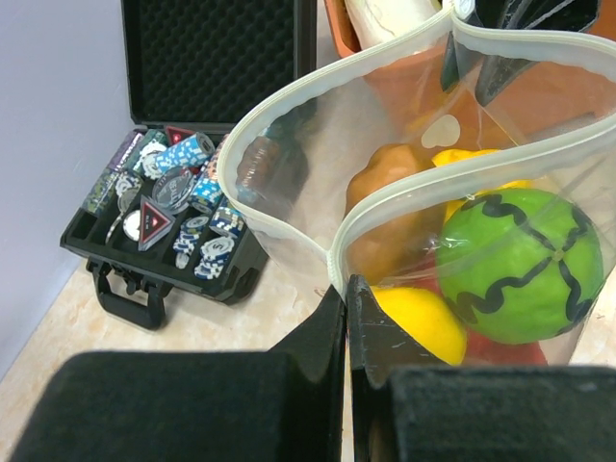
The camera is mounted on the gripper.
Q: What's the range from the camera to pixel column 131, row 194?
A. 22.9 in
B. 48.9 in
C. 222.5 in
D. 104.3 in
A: A
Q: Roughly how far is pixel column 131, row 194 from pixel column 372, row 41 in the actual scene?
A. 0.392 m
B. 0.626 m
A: A
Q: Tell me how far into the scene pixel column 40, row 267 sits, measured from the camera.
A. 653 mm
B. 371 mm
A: A
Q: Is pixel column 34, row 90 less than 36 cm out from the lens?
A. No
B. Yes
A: A
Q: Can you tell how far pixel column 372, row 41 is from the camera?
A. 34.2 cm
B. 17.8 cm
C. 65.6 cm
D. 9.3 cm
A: A
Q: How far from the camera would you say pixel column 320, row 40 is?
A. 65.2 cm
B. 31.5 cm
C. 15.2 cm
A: A
